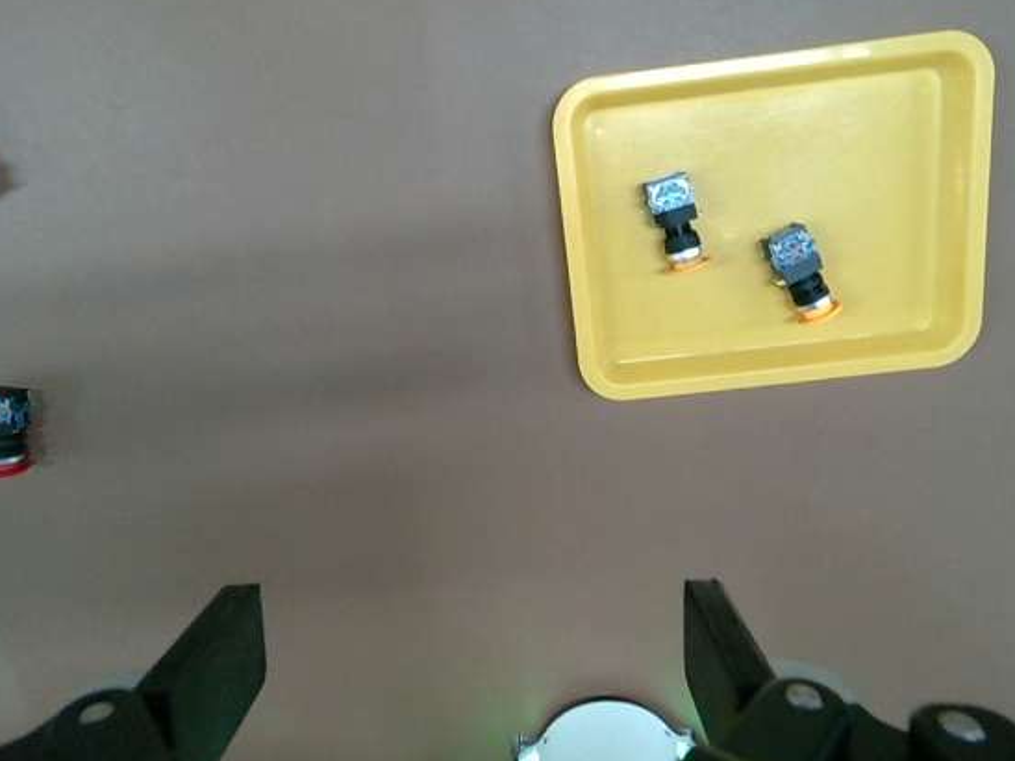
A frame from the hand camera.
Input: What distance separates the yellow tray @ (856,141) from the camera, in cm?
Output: 57.4 cm
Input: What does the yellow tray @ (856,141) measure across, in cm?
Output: 33.3 cm
